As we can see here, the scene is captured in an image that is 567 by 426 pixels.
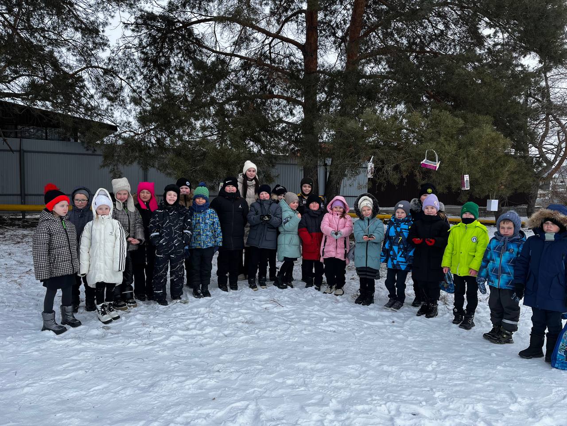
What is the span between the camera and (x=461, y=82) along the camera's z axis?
22.5ft

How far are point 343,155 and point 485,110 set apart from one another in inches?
109

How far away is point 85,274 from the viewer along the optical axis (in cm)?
445

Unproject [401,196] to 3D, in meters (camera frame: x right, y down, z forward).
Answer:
(5.35, -0.74, 18.27)

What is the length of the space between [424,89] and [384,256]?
3.64 metres

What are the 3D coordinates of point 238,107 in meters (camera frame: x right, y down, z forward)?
(-0.91, -2.14, 8.11)

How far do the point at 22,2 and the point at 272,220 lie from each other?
21.3 feet

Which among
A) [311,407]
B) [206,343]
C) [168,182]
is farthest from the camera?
[168,182]

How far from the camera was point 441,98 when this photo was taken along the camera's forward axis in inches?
298

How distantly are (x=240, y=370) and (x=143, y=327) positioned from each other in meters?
1.52

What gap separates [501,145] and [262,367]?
4.66 meters

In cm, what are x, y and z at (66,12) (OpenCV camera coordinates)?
(-453, -419, 838)

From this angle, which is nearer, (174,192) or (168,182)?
(174,192)

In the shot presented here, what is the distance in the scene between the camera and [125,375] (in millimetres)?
3320

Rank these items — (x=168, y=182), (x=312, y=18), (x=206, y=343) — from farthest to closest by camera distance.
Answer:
(x=168, y=182) → (x=312, y=18) → (x=206, y=343)

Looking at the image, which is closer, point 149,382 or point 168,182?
point 149,382

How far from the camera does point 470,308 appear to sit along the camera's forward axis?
186 inches

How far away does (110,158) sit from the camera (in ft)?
27.4

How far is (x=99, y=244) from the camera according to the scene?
4.47m

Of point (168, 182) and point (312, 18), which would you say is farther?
point (168, 182)

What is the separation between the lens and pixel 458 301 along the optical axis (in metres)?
4.88

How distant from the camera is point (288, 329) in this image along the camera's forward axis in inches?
178

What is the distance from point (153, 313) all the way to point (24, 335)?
4.31 ft
